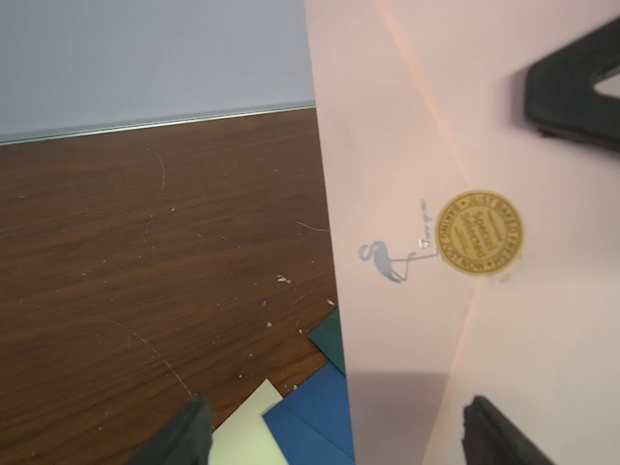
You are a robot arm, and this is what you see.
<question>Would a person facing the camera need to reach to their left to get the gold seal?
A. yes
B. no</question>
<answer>A. yes</answer>
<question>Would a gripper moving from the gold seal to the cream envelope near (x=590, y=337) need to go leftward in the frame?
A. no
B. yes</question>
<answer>A. no</answer>
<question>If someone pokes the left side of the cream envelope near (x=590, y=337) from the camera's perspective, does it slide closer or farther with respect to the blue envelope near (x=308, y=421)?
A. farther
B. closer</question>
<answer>A. farther</answer>
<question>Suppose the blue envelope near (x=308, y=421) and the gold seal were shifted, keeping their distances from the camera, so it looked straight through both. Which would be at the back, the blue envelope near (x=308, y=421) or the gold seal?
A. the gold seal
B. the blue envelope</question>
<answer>B. the blue envelope</answer>
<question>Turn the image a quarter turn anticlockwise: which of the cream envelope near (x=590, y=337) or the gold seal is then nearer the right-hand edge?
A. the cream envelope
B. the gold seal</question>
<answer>A. the cream envelope</answer>
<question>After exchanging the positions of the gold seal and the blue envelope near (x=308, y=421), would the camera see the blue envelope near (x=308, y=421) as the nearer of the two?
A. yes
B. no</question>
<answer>A. yes</answer>
